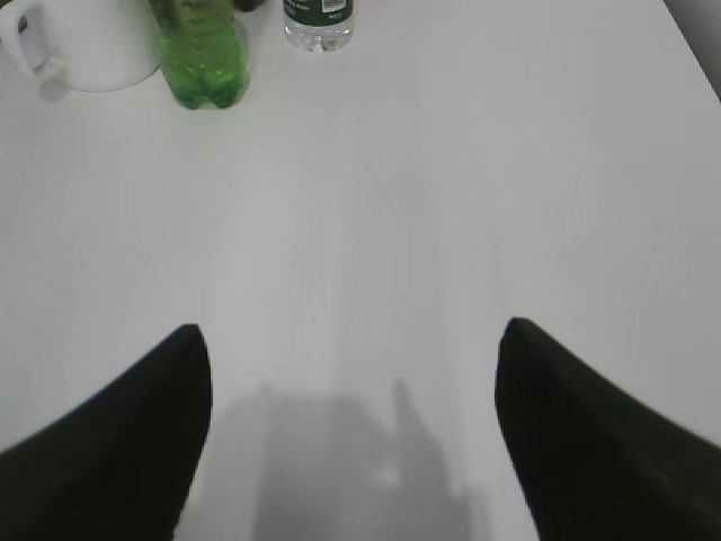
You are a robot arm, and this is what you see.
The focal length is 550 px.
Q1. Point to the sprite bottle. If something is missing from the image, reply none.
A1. x=204, y=58

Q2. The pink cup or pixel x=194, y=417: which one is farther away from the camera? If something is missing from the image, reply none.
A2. none

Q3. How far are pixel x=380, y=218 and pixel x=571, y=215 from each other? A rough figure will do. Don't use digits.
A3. one hundred twenty millimetres

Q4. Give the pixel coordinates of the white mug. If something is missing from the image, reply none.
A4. x=85, y=46

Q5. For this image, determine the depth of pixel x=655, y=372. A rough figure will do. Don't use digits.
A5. two hundred ninety-four millimetres

